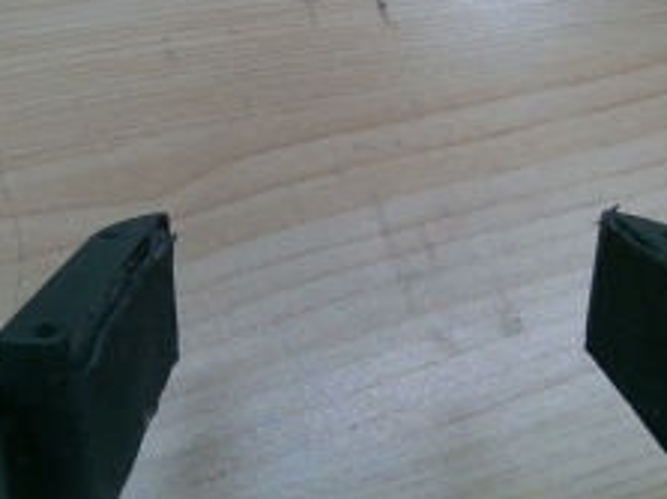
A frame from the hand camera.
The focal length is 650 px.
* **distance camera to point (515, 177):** 17.8 centimeters
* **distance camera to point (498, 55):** 19.8 centimeters
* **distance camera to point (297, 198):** 17.0 centimeters
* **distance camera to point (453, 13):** 20.4 centimeters
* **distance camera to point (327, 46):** 19.3 centimeters
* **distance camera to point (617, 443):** 14.8 centimeters
